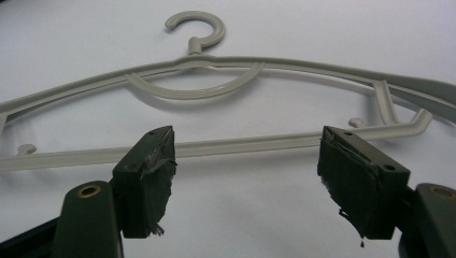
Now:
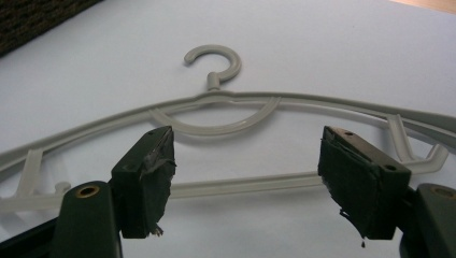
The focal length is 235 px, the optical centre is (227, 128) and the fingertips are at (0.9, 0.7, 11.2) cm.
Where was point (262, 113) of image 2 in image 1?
[243, 78]
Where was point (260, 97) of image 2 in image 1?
[243, 62]
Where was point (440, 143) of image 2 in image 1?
[425, 109]
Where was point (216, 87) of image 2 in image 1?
[198, 52]
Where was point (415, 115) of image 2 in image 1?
[403, 81]
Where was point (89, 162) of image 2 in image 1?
[60, 128]
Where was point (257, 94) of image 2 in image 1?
[240, 59]
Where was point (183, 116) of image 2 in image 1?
[162, 82]
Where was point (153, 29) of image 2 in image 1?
out of view
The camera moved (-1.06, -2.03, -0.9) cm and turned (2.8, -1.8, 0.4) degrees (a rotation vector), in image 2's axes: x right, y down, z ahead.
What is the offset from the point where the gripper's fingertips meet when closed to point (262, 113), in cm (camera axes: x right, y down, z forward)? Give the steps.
Same point in image 1: (243, 78)
Lens distortion: small
Corrected for the turn = (243, 78) rotated by (-2.8, 1.8, -0.4) degrees = (250, 90)
Parallax in y = 90 - 113 = -23 px
Pixels from centre = 90 - 128 = -38 px
Depth = (focal length × move down - pixels from centre × move ahead) / parallax = (235 × (-2.03) - (-38) × (-0.9)) / (-23) = (-477.05 - 34.2) / (-23) = -511.25 / (-23) = 22.2 cm
Right of the camera = (x - centre x) × depth / focal length = (262 - 227) × 22.2 / 235 = 3.3 cm
Down from the camera = (y - centre y) × depth / focal length = (113 - 128) × 22.2 / 235 = -1.4 cm
Offset = (right, down, depth) - fingertips = (3.3, -1.4, 22.2) - (0.9, 0.7, 11.2) = (2.4, -2.1, 11.0) cm
Would the fingertips close on that exact spot? no
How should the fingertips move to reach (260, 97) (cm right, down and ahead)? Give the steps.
Same point in image 1: (243, 62)
Lens distortion: small
Corrected for the turn = (243, 62) rotated by (-2.8, 1.8, -0.4) degrees = (250, 74)
Parallax in y = 74 - 97 = -23 px
Pixels from centre = 74 - 128 = -54 px
Depth = (focal length × move down - pixels from centre × move ahead) / parallax = (235 × (-2.03) - (-54) × (-0.9)) / (-23) = (-477.05 - 48.6) / (-23) = -525.65 / (-23) = 22.9 cm
Right of the camera = (x - centre x) × depth / focal length = (260 - 227) × 22.9 / 235 = 3.2 cm
Down from the camera = (y - centre y) × depth / focal length = (97 - 128) × 22.9 / 235 = -3.0 cm
Offset = (right, down, depth) - fingertips = (3.2, -3.0, 22.9) - (0.9, 0.7, 11.2) = (2.3, -3.7, 11.7) cm
Would the fingertips close on that exact spot? no
